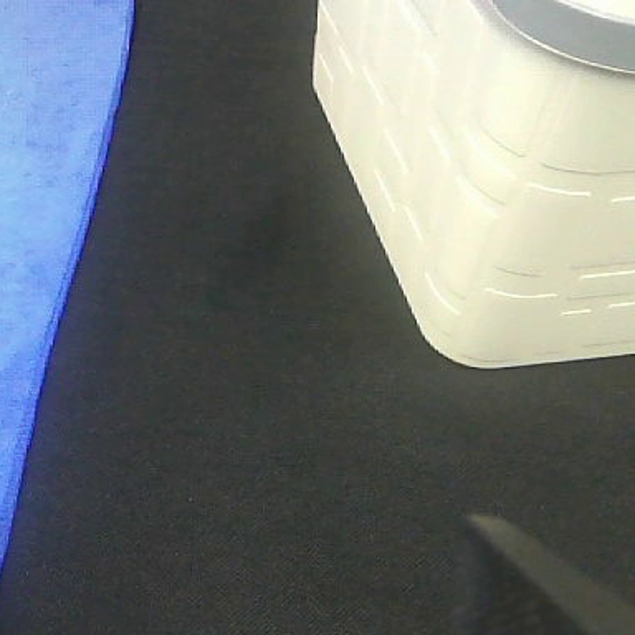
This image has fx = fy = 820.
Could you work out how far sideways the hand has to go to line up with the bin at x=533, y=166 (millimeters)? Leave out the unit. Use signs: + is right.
+141
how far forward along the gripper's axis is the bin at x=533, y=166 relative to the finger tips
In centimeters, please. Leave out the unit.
24.5
